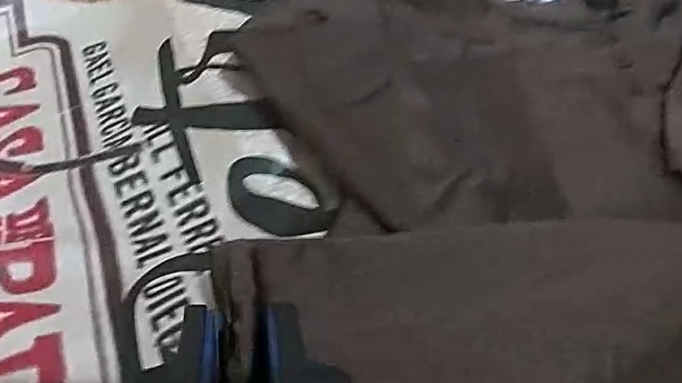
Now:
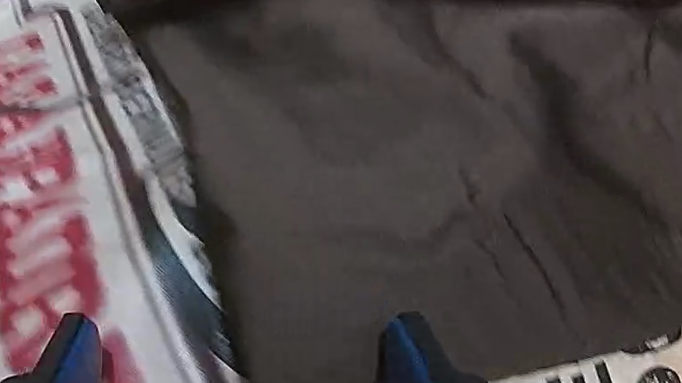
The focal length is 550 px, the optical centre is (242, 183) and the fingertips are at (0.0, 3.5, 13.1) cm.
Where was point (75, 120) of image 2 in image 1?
[60, 189]
